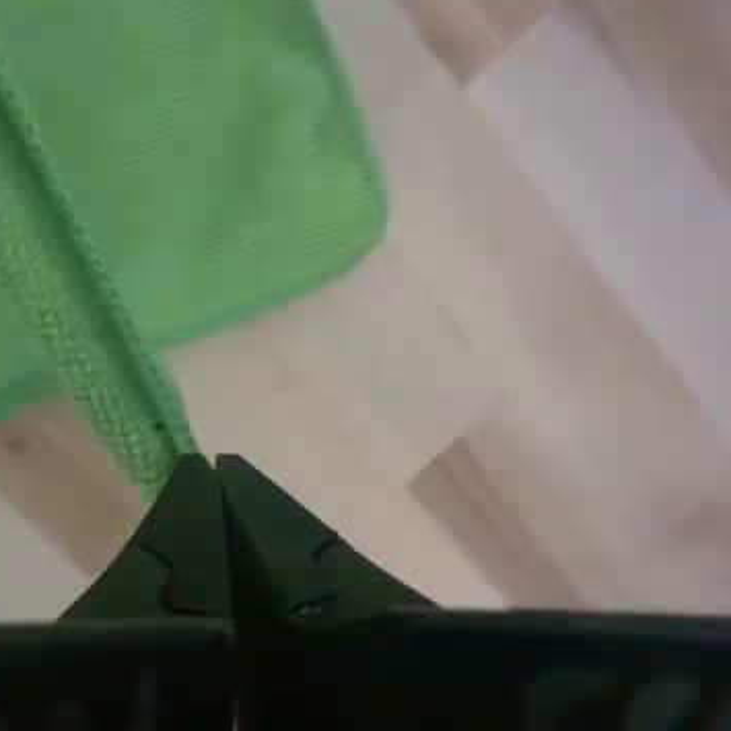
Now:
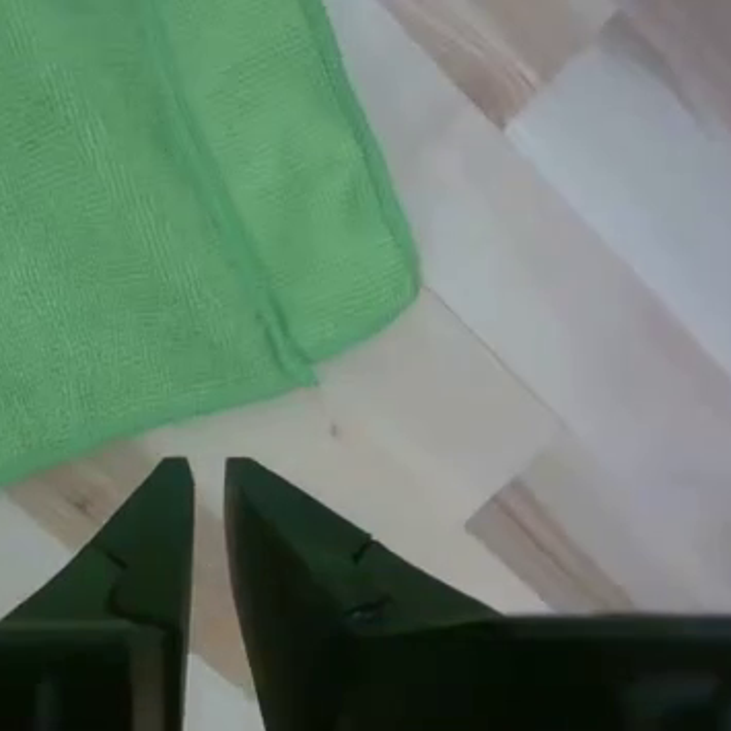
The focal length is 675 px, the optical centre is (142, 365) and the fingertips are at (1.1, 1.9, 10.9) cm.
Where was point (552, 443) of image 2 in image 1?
[495, 407]
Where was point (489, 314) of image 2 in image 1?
[444, 270]
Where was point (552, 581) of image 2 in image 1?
[485, 546]
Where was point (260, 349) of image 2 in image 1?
[216, 284]
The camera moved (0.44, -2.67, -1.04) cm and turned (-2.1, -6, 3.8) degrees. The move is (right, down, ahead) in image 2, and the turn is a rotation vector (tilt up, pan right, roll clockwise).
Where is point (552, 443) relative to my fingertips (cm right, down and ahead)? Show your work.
Match in image 1: (495, 407)
Lens distortion: small
With the camera's turn undone = (495, 407) rotated by (2.1, 6, -3.8) degrees = (591, 357)
Disparity in y = 357 − 443 = -86 px
Pixels from centre = 357 − 365 = -8 px
Depth = (focal length × move down − pixels from centre × move ahead) / disparity = (675 × (-2.67) − (-8) × (-1.04)) / (-86) = (-1802.25 − 8.32) / (-86) = -1810.57 / (-86) = 21.1 cm
Right of the camera = (x − centre x) × depth / focal length = (552 − 142) × 21.1 / 675 = 12.8 cm
Down from the camera = (y − centre y) × depth / focal length = (443 − 365) × 21.1 / 675 = 2.4 cm
From the fingertips = (right, down, depth) − fingertips = (12.8, 2.4, 21.1) − (1.1, 1.9, 10.9) = (11.7, 0.5, 10.2) cm
Between the fingers? no
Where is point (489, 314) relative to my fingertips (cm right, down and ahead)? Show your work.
Match in image 1: (444, 270)
Lens distortion: small
With the camera's turn undone = (444, 270) rotated by (2.1, 6, -3.8) degrees = (527, 215)
Disparity in y = 215 − 314 = -99 px
Pixels from centre = 215 − 365 = -150 px
Depth = (focal length × move down − pixels from centre × move ahead) / disparity = (675 × (-2.67) − (-150) × (-1.04)) / (-99) = (-1802.25 − 156) / (-99) = -1958.25 / (-99) = 19.8 cm
Right of the camera = (x − centre x) × depth / focal length = (489 − 142) × 19.8 / 675 = 10.2 cm
Down from the camera = (y − centre y) × depth / focal length = (314 − 365) × 19.8 / 675 = -1.5 cm
From the fingertips = (right, down, depth) − fingertips = (10.2, -1.5, 19.8) − (1.1, 1.9, 10.9) = (9.1, -3.4, 8.9) cm
Between the fingers? no
